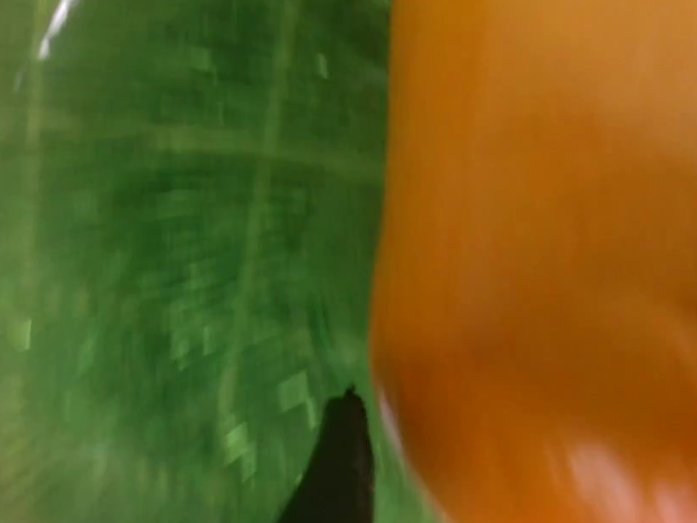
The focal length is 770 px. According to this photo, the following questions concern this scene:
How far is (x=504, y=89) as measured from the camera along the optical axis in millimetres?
122

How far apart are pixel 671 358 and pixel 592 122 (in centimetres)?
3.7

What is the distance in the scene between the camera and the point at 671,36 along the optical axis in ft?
0.40

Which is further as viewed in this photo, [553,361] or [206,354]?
[206,354]

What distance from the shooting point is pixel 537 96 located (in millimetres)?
122

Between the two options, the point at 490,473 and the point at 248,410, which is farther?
the point at 248,410

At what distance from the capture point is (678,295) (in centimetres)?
11.9

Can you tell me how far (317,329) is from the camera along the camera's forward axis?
0.511ft

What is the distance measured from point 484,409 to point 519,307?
1.7 centimetres

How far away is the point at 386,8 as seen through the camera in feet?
0.45

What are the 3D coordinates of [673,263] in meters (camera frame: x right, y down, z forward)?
(0.048, 0.000, 0.119)

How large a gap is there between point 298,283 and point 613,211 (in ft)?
0.20

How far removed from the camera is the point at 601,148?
12.1cm

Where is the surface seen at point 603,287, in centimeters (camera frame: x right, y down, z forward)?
(3.8, 0.4, 11.9)

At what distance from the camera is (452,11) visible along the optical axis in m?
0.12

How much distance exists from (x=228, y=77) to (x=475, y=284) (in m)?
0.06

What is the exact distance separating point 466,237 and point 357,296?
0.04m

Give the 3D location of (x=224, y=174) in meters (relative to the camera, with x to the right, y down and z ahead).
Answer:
(-0.024, -0.017, 0.146)

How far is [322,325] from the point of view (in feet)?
0.51

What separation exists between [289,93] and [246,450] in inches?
2.86

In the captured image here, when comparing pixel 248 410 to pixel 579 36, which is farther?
pixel 248 410
